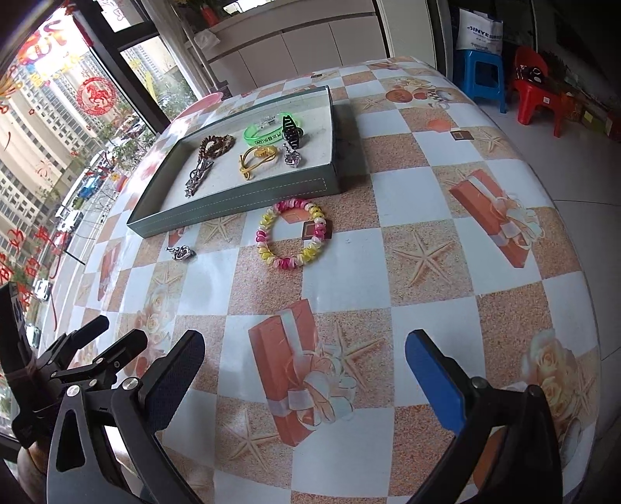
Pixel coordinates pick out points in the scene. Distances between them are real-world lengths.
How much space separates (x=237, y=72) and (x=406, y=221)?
1614mm

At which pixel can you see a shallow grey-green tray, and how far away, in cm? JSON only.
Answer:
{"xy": [232, 204], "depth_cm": 22.8}

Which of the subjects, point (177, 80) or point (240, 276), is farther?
point (177, 80)

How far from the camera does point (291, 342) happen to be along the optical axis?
0.160 meters

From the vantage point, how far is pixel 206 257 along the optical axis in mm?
228

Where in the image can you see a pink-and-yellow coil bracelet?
(293, 236)

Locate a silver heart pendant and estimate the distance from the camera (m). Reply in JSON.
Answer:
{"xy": [182, 252], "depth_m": 0.238}

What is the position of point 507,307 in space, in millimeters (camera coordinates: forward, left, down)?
(118, -140, 29)

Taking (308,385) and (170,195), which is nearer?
(308,385)

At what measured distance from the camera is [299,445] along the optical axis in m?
0.123

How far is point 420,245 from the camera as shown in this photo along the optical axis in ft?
0.535

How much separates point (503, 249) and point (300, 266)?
6.48 inches

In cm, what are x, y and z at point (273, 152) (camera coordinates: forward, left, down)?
(25.8, 3.6, -13.2)

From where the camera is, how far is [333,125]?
21.9cm

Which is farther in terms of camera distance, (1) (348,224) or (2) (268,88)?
(2) (268,88)

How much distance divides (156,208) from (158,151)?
0.271m

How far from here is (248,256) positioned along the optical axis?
210mm

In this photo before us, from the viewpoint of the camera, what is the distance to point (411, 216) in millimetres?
177

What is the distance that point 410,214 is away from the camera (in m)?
0.178

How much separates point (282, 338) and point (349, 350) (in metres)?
0.048
